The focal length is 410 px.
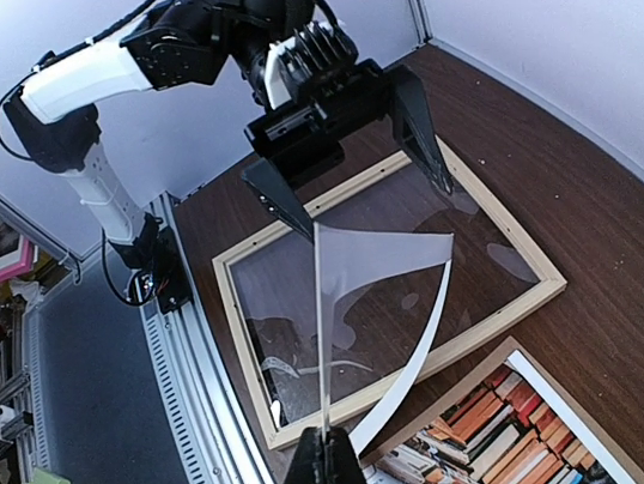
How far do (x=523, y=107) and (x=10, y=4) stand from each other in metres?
0.94

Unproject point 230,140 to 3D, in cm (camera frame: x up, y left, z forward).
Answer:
(22.0, 19.9, 85.2)

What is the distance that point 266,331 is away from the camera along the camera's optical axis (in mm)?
600

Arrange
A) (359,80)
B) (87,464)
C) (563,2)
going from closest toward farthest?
(359,80)
(563,2)
(87,464)

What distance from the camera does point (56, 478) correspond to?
1.794 feet

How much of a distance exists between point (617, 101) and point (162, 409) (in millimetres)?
876

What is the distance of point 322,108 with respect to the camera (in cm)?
24.8

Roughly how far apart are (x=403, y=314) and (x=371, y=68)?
370mm

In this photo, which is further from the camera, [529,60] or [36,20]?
[529,60]

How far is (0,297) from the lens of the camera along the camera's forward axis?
0.86 m

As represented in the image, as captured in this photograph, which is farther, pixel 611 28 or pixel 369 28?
pixel 369 28

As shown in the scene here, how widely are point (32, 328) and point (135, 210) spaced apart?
0.54 meters

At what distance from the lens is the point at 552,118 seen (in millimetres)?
622

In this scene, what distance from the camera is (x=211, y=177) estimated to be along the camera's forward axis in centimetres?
89.8

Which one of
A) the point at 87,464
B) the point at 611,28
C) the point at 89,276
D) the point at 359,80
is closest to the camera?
the point at 359,80

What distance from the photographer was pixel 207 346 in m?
0.62

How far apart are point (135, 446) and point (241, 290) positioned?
0.32m

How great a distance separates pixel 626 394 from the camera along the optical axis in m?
0.38

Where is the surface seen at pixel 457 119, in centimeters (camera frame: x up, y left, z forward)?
(22.4, -25.0, 69.6)

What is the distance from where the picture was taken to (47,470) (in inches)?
23.09

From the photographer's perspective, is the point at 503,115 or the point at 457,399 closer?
the point at 457,399

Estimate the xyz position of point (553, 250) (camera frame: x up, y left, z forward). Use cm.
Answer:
(-1.4, -32.5, 50.8)

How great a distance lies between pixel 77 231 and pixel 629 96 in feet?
3.64
